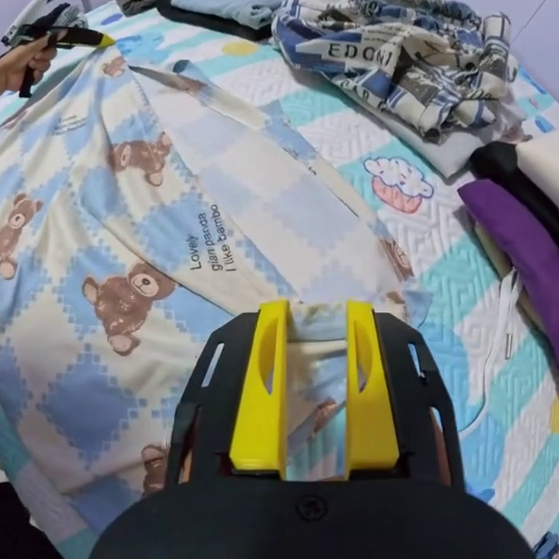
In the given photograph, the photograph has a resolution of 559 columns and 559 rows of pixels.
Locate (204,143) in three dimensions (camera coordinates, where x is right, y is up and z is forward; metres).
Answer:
(-0.077, 0.134, 0.242)

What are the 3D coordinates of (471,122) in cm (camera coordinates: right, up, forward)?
(21.2, 19.1, 22.2)

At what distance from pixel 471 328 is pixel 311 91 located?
342 millimetres

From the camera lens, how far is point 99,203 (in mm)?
211

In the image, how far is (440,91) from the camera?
0.696 feet

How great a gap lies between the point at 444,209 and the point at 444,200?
0.036 ft

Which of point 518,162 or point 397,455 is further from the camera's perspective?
point 518,162

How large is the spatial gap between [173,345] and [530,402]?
0.36 metres

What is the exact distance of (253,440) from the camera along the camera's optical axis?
2.41 inches

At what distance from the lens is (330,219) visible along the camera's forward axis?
0.709ft

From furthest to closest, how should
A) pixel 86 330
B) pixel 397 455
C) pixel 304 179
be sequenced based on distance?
pixel 304 179 > pixel 86 330 > pixel 397 455

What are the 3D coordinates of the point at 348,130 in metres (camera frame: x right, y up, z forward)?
(0.075, 0.176, 0.276)

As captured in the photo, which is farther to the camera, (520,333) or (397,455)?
(520,333)

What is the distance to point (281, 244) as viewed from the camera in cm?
20.6

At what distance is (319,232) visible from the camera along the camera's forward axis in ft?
0.69

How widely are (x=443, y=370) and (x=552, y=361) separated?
176 mm

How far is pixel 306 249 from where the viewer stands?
0.21 metres

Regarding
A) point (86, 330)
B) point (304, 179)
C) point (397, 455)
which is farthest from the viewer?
point (304, 179)

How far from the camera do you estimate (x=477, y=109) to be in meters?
0.21

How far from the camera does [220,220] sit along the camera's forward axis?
0.21 metres

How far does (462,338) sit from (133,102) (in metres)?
0.45

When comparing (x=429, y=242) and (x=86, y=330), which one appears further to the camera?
(x=429, y=242)

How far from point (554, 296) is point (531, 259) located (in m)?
0.05
